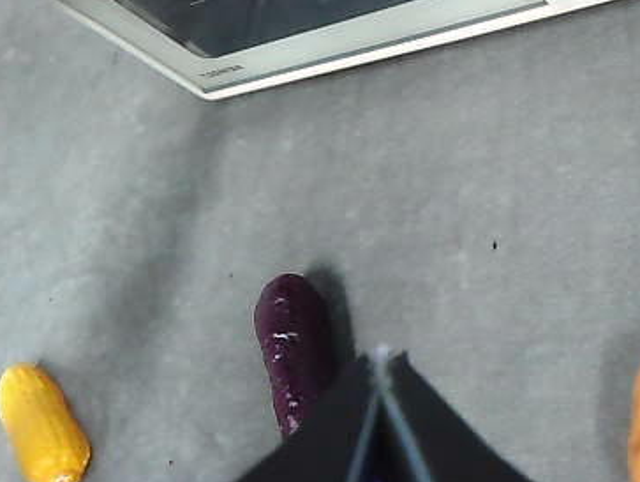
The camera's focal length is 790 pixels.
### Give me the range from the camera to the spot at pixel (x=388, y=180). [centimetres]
53.5

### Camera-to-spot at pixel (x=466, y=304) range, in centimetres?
46.7

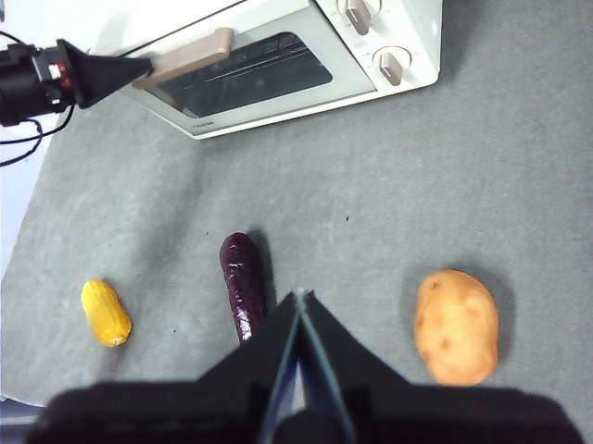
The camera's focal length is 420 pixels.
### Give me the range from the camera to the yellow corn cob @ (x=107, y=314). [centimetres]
58.6

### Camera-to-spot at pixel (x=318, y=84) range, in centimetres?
46.5

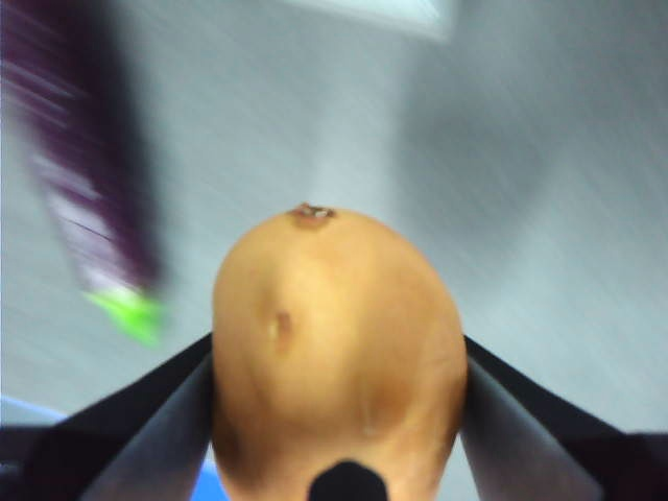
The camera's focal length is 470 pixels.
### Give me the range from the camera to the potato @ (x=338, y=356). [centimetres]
8.3

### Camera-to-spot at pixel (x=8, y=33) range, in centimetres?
19.8

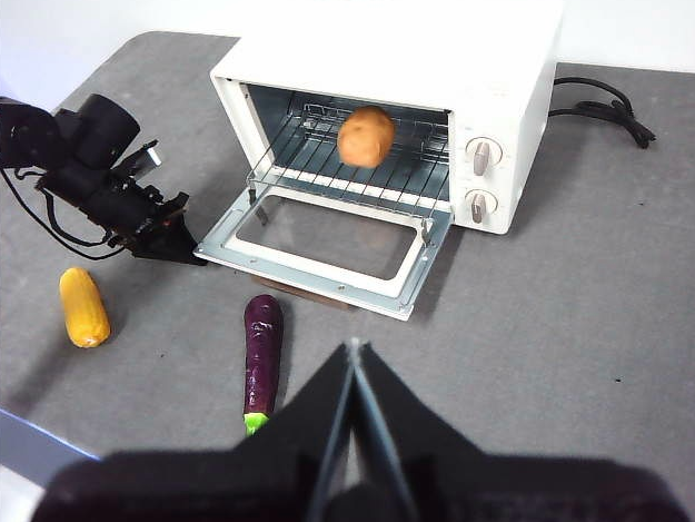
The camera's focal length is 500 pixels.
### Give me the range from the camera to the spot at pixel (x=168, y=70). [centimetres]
99.2

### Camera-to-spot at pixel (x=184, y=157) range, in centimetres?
82.8

